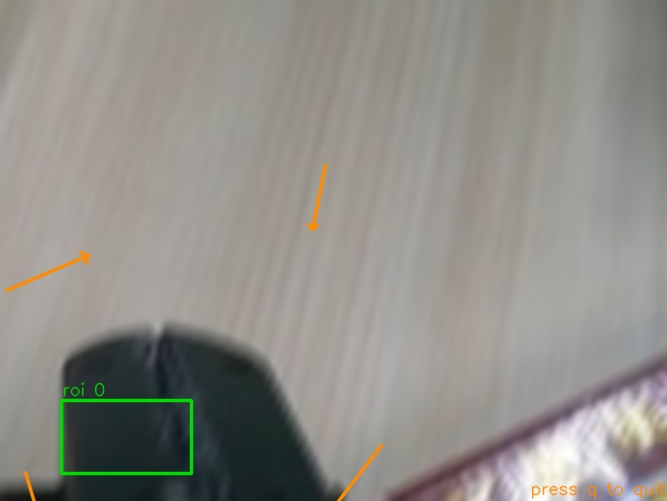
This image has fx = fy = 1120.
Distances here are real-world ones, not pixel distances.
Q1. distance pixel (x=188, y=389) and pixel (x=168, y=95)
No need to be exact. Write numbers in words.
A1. Three inches.

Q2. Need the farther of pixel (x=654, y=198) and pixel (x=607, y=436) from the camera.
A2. Pixel (x=654, y=198).

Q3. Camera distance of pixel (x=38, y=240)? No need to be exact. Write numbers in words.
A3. Six inches.

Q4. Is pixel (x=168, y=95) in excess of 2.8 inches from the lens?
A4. Yes.

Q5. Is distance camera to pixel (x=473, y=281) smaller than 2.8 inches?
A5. No.

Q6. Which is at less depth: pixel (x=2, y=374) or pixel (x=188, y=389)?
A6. Pixel (x=188, y=389).

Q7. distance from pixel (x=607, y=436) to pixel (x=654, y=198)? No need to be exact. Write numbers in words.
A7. Three inches.

